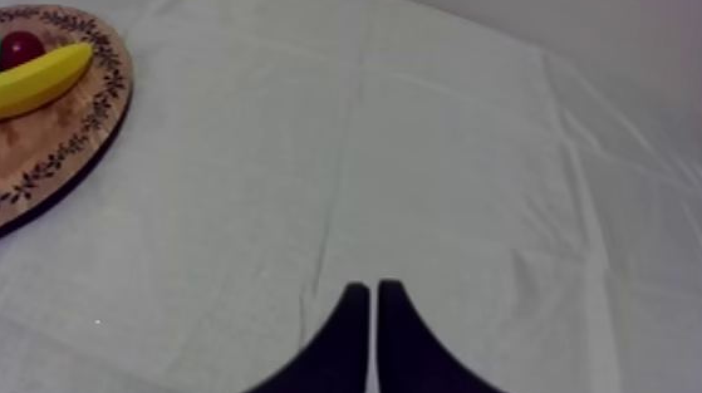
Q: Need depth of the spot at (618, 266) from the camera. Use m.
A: About 0.358 m
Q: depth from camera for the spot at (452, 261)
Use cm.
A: About 33.0 cm
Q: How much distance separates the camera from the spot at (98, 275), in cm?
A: About 27.0 cm
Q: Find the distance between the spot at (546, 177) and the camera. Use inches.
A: About 16.3 in
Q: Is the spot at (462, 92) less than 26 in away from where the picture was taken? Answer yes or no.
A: Yes
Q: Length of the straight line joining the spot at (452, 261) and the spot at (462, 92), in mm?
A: About 217 mm
